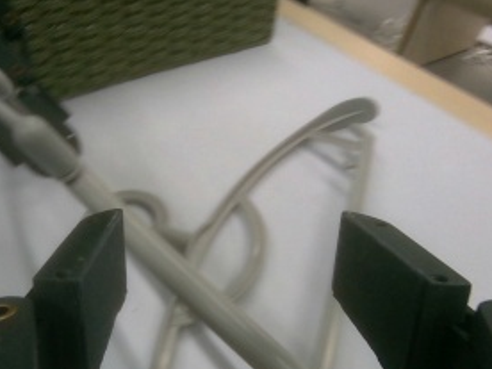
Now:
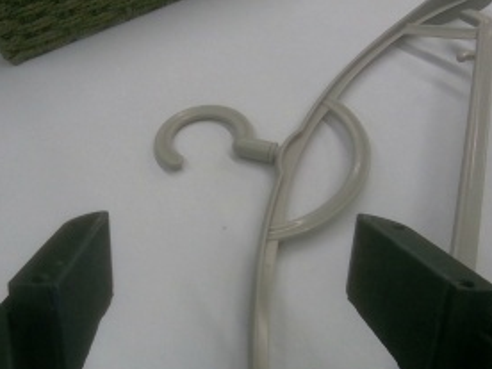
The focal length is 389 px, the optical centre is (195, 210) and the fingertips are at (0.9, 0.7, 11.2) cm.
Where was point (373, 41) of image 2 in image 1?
[280, 143]
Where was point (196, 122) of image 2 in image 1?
[124, 204]
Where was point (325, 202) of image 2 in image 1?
[226, 287]
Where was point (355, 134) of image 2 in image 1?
[257, 225]
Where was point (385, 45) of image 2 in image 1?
[290, 147]
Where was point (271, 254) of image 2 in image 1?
[172, 338]
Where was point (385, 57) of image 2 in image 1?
[289, 158]
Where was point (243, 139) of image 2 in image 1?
[160, 226]
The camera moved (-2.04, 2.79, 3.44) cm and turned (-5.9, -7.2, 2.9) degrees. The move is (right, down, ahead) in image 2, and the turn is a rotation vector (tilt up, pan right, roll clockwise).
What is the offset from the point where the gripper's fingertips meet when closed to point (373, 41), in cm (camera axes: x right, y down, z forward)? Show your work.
Match in image 1: (280, 143)
Lens distortion: small
Without the rotation = (280, 143) rotated by (5.9, 7.2, -2.9) degrees = (331, 92)
Disparity in y = 92 - 41 = 51 px
Pixels from centre = 92 - 210 = -118 px
Depth = (focal length * move down - pixels from centre * move ahead) / disparity = (389 * 2.79 - (-118) * 3.44) / 51 = (1085.31 - (-405.92)) / 51 = 1491.23 / 51 = 29.2 cm
Right of the camera = (x - centre x) * depth / focal length = (373 - 195) * 29.2 / 389 = 13.4 cm
Down from the camera = (y - centre y) * depth / focal length = (41 - 210) * 29.2 / 389 = -12.7 cm
From the fingertips = (right, down, depth) - fingertips = (13.4, -12.7, 29.2) - (0.9, 0.7, 11.2) = (12.5, -13.4, 18.0) cm
Between the fingers? no
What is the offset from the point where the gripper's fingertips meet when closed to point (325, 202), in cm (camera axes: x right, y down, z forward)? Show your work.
Match in image 1: (226, 287)
Lens distortion: small
Without the rotation = (226, 287) rotated by (5.9, 7.2, -2.9) degrees = (278, 244)
Disparity in x = 278 - 325 = -47 px
Pixels from centre = 278 - 195 = 83 px
Depth = (focal length * move right - pixels from centre * move ahead) / disparity = (389 * (-2.04) - 83 * 3.44) / (-47) = (-793.56 - 285.52) / (-47) = -1079.08 / (-47) = 23.0 cm
Right of the camera = (x - centre x) * depth / focal length = (325 - 195) * 23.0 / 389 = 7.7 cm
Down from the camera = (y - centre y) * depth / focal length = (202 - 210) * 23.0 / 389 = -0.5 cm
From the fingertips = (right, down, depth) - fingertips = (7.7, -0.5, 23.0) - (0.9, 0.7, 11.2) = (6.8, -1.2, 11.8) cm
Between the fingers? no
